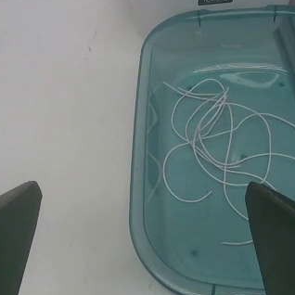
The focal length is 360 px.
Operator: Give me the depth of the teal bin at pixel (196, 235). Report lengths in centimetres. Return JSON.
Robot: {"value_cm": 40.4}
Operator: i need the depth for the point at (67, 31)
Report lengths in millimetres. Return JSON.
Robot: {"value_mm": 647}
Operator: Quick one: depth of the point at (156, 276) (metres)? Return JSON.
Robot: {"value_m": 0.304}
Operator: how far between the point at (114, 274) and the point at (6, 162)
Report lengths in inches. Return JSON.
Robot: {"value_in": 8.7}
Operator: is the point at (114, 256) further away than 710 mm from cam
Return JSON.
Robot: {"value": false}
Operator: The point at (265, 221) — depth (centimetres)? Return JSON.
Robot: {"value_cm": 12.5}
